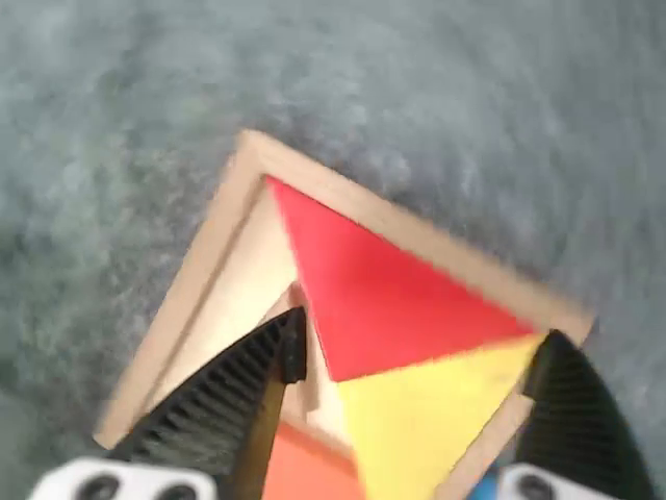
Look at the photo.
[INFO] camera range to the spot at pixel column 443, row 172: 15.0 centimeters
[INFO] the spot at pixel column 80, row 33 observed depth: 14.8 centimeters
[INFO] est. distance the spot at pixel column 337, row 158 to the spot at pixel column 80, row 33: 8.9 centimeters
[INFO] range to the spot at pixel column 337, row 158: 15.1 centimeters
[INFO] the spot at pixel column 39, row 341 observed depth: 17.0 centimeters
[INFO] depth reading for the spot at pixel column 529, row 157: 14.8 centimeters
